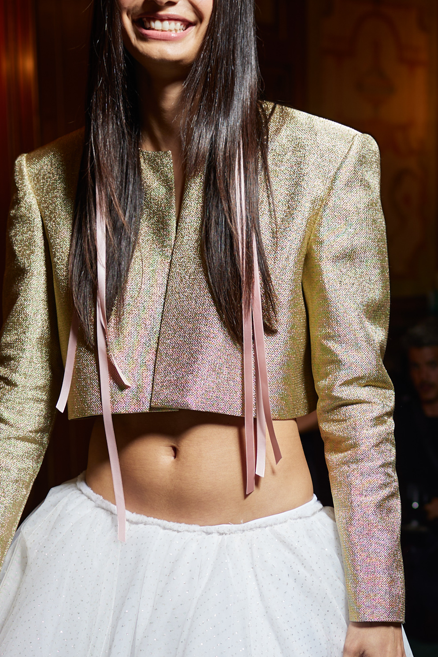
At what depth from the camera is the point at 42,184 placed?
4.90 ft

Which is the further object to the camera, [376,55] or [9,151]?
[376,55]

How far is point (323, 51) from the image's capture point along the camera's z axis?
18.2 feet

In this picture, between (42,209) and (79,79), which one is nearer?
(42,209)

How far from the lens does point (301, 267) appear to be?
1343 millimetres

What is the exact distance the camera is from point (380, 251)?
1343 millimetres

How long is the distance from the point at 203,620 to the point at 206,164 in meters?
0.55

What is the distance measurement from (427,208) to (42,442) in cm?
508

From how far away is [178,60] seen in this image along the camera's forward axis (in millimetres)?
1338

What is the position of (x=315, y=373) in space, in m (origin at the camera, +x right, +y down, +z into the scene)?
(0.12, 0.05, 1.33)

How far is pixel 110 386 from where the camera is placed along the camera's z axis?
1.39 m

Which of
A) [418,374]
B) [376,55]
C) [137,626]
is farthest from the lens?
[376,55]

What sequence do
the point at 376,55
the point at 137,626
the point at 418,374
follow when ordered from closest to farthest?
the point at 137,626
the point at 418,374
the point at 376,55

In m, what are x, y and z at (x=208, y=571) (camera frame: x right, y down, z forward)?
(-0.01, 0.29, 1.29)

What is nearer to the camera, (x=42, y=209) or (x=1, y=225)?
(x=42, y=209)

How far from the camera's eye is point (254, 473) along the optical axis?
132 cm

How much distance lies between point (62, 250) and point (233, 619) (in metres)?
0.53

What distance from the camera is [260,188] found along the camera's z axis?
1.35 metres

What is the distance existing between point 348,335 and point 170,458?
0.27 metres

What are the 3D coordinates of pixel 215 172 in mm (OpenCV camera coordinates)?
(-4, -190, 1347)

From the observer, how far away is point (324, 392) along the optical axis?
130cm

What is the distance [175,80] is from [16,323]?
0.38m

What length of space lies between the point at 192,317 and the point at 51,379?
9.6 inches
